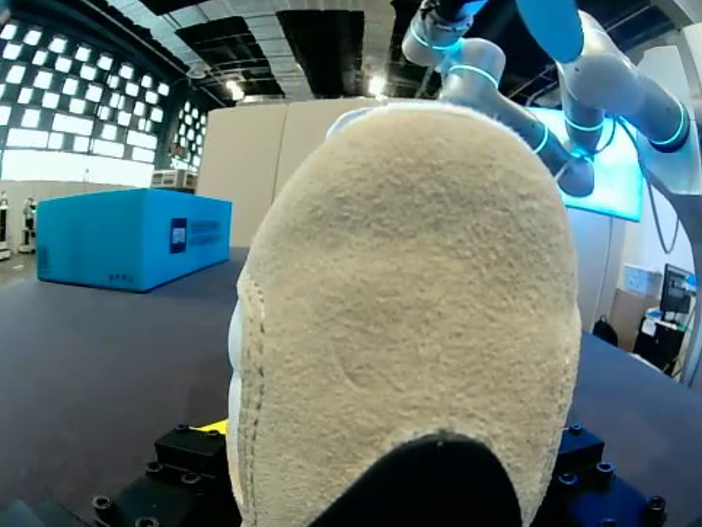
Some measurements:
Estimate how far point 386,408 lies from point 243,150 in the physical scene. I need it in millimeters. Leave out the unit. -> 2738
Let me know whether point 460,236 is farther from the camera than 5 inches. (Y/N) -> N.
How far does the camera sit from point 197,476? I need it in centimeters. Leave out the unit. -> 6.0
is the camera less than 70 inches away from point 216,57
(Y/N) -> N.
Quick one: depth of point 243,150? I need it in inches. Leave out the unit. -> 95.3
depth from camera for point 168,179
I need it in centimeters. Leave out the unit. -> 358.2
